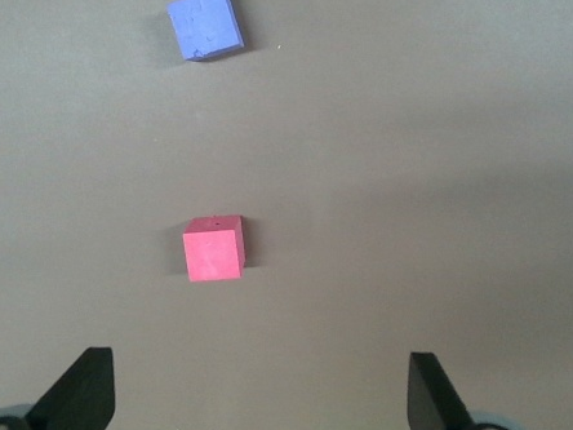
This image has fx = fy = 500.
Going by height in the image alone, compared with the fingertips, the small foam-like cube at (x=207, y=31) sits higher.
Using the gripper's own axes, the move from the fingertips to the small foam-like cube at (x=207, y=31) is 8 cm left, 20 cm up and 37 cm forward.
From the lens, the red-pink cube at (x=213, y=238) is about 57 cm away.
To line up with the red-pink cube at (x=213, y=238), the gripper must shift left.
